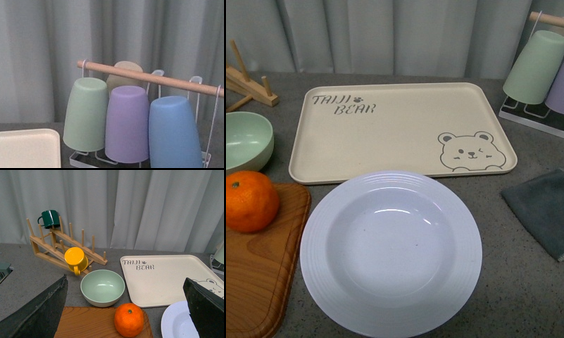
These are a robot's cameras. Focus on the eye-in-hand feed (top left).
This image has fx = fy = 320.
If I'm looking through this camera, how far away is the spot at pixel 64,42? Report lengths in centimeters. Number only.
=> 65.5
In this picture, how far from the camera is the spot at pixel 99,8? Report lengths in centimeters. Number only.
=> 63.2
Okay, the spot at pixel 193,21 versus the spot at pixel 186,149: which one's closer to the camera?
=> spot at pixel 186,149
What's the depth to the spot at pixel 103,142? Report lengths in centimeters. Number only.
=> 50.6
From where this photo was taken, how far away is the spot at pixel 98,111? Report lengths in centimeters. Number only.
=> 48.6
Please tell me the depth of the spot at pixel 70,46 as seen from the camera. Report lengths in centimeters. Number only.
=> 65.3
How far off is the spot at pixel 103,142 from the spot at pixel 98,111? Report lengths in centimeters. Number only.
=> 5.6
